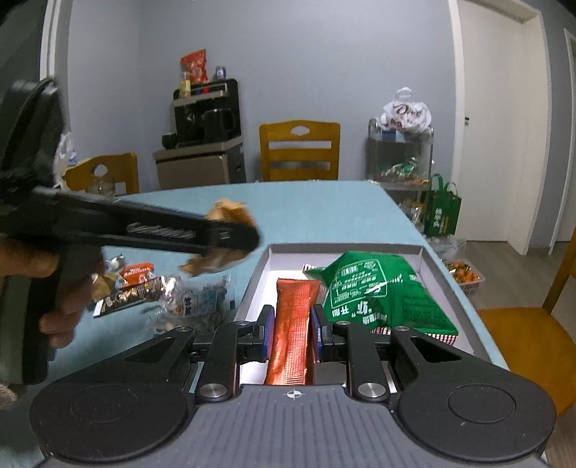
camera depth of the spot at column 427, row 224 (feet) = 5
depth reading for the spot at column 414, row 169 (feet) = 4
range to the spot at column 387, row 29 (feet) = 4
excess range of the spot at column 242, row 154 relative to the spot at column 361, row 63 (feet) = 1
straight-line distance the spot at column 427, row 224 to the spot at column 387, row 29 (feet) = 4
